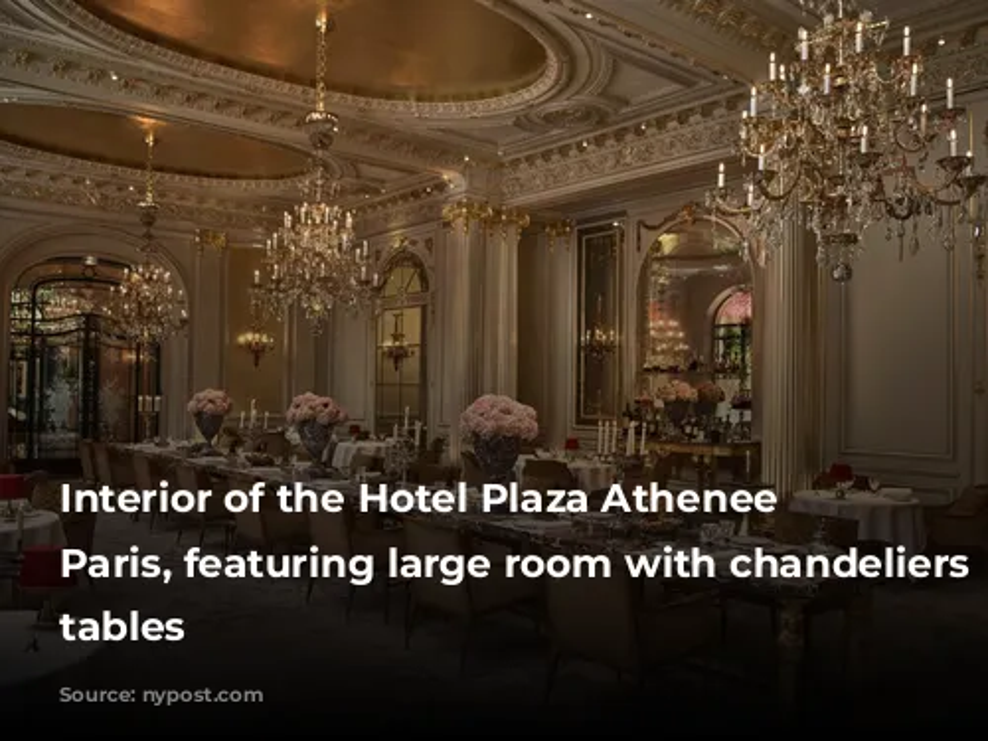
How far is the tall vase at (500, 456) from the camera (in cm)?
557.4
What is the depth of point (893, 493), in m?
6.951
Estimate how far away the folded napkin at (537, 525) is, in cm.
503.1
